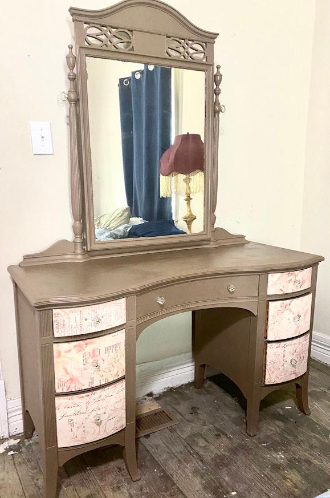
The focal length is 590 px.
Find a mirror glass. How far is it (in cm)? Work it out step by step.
Location: (146, 149)
Endpoints: (139, 63), (151, 236)
Span in the image = sqrt((151 - 139)^2 + (236 - 63)^2) = 173 px
Real span: about 64.7 cm
Distance from the camera = focal length * real span / span in the image = 590 * 64.7 / 173 = 220.7 cm
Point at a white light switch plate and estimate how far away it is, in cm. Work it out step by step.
Location: (41, 137)
Endpoints: (38, 121), (44, 153)
Span in the image = sqrt((44 - 38)^2 + (153 - 121)^2) = 33 px
Real span: about 11.6 cm
Distance from the camera = focal length * real span / span in the image = 590 * 11.6 / 33 = 207.4 cm
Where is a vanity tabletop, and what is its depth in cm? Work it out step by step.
Location: (147, 271)
Endpoints: (19, 285), (322, 258)
Span in the image = sqrt((322 - 19)^2 + (285 - 258)^2) = 304 px
Real span: about 103.7 cm
Distance from the camera = focal length * real span / span in the image = 590 * 103.7 / 304 = 201.3 cm
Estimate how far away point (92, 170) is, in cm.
211.6
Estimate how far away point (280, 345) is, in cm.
219.5
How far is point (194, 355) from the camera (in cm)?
257.1
